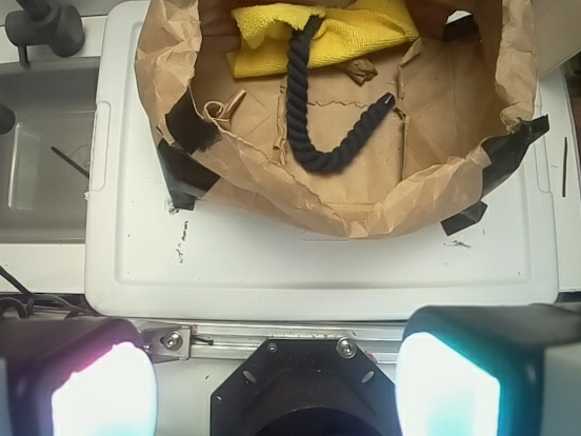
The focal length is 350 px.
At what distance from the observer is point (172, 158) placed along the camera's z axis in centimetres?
21.0

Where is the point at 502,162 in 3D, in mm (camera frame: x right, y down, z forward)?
(114, -30, 189)

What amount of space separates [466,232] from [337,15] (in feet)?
0.70

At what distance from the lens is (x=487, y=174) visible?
19.4cm

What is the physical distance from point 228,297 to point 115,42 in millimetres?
249

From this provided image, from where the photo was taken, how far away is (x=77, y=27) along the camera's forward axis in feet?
0.94

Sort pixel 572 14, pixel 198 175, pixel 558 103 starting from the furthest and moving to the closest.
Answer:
pixel 558 103 → pixel 572 14 → pixel 198 175

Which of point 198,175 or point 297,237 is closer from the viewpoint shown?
point 198,175

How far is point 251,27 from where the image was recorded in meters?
0.25

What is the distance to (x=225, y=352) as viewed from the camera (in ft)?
0.90

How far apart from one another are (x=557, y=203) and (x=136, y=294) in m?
0.37

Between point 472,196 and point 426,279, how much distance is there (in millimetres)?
110

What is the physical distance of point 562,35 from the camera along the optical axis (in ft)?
0.92

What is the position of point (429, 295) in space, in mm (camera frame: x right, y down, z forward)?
(114, 63, 289)

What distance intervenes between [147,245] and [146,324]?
0.06 meters

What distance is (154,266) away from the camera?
0.28 m

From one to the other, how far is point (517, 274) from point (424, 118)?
154 millimetres

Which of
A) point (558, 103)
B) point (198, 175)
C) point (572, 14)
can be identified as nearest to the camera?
point (198, 175)

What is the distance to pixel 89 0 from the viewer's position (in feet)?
0.95

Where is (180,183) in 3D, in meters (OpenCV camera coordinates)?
(-0.072, -0.023, 0.225)

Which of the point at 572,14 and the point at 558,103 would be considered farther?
the point at 558,103

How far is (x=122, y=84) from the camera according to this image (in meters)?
0.29

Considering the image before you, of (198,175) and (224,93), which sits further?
(224,93)
